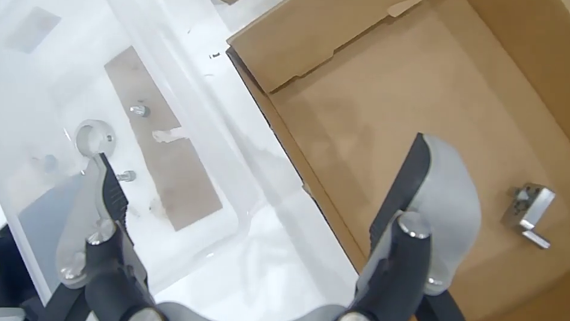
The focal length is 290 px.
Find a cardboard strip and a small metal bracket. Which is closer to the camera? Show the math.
Cardboard strip: pixel (177, 176), depth ≈ 31.4 cm
Small metal bracket: pixel (529, 208), depth ≈ 21.4 cm
Depths: 21.4 < 31.4
Answer: small metal bracket
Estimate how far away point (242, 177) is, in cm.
29.7
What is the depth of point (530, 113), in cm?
23.6
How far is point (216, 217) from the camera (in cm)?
30.2
